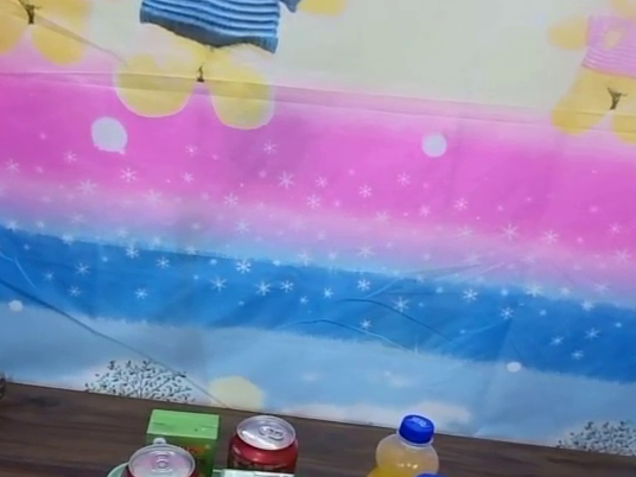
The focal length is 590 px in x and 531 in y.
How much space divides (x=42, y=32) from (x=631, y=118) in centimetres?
64.5

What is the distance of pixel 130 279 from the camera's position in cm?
70.7

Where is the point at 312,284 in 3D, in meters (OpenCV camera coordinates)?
(-0.007, 0.065, 0.737)

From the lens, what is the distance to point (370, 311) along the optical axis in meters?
0.750

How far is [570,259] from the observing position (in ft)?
2.452

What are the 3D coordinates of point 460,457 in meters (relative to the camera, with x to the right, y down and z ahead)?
(0.186, 0.317, 0.753)

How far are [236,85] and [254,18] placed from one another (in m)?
0.077

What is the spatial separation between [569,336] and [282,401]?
0.375 meters

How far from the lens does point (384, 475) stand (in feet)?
1.724

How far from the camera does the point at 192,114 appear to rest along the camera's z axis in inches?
26.36

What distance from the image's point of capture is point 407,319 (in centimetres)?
75.6

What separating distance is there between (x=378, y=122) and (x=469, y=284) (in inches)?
9.65

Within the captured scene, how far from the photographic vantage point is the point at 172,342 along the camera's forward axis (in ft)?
2.395

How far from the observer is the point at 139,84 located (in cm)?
64.9

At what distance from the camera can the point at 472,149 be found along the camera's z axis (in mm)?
724

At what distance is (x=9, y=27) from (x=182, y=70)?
17.8cm

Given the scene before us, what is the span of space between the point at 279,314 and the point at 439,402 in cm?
25.4

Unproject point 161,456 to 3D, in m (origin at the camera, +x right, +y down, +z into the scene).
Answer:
(-0.132, 0.203, 0.472)
